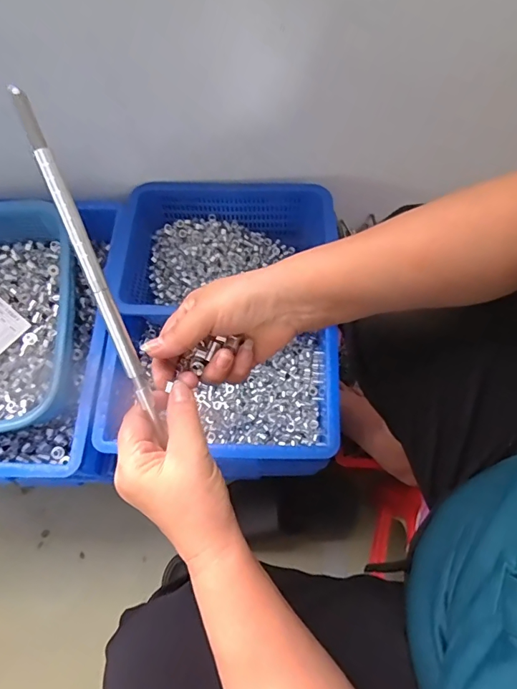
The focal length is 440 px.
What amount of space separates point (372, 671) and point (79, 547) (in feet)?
2.007

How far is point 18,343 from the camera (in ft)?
2.016

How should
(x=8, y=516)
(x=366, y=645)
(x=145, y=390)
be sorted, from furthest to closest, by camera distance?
(x=8, y=516)
(x=366, y=645)
(x=145, y=390)

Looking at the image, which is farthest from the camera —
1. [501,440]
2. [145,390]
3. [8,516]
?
[8,516]

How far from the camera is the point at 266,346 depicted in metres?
0.359

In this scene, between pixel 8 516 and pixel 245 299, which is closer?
pixel 245 299

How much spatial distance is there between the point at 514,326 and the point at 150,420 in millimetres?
347

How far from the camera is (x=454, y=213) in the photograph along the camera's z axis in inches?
12.37

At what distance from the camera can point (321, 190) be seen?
672 mm

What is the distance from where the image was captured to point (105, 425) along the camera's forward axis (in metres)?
0.537

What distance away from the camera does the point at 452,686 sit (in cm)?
24.2

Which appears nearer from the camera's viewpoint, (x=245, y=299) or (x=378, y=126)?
(x=245, y=299)

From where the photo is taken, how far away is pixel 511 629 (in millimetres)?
201

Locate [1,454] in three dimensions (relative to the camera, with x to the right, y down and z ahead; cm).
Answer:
(-36.0, 15.4, 61.2)

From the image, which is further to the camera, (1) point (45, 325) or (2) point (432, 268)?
(1) point (45, 325)

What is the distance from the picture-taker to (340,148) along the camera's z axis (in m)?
0.688

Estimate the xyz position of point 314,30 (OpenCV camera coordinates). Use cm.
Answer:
(6.3, -35.2, 49.0)

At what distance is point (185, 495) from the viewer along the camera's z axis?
11.58 inches

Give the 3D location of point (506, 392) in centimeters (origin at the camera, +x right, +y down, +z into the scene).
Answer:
(25.2, 4.9, 44.5)

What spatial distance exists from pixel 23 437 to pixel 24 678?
0.408 meters

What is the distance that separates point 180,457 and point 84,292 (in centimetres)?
48.1

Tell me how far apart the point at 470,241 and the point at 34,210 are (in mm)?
614

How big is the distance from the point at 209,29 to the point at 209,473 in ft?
1.631
